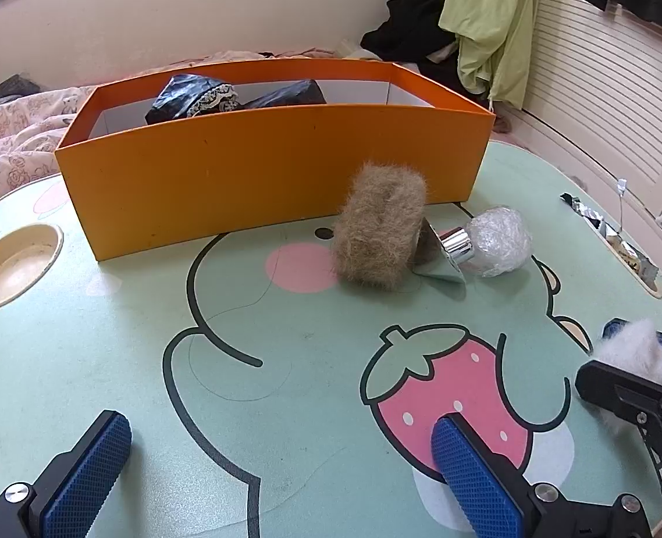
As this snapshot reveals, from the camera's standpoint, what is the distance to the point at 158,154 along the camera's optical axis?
0.450ft

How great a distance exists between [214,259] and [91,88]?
0.880 m

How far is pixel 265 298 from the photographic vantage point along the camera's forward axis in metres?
0.153

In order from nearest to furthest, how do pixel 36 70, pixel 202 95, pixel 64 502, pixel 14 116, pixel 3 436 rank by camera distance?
pixel 64 502
pixel 3 436
pixel 202 95
pixel 14 116
pixel 36 70

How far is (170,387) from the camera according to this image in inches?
4.53

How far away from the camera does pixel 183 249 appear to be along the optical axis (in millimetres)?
173

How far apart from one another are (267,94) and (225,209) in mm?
111

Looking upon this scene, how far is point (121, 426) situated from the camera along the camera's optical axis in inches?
3.59

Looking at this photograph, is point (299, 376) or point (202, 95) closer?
point (299, 376)

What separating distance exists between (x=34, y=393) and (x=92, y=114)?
0.577 ft

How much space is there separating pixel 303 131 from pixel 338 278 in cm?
7.1

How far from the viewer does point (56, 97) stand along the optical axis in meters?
0.602

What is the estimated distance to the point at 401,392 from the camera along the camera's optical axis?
0.126 meters

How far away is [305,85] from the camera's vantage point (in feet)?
0.716

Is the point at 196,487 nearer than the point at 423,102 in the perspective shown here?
Yes

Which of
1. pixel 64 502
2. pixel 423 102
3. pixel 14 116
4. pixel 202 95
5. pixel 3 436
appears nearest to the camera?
pixel 64 502

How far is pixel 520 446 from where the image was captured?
4.40 inches

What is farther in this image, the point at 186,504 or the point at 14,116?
the point at 14,116

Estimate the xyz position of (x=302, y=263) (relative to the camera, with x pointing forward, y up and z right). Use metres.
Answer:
(0.173, 0.003, -0.014)

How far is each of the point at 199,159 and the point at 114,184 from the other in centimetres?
4.1

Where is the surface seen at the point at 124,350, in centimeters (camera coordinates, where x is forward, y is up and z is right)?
(12.4, -3.1, -8.2)

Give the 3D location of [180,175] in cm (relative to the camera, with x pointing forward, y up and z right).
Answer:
(14.9, 4.4, -6.7)

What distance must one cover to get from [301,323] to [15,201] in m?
0.263
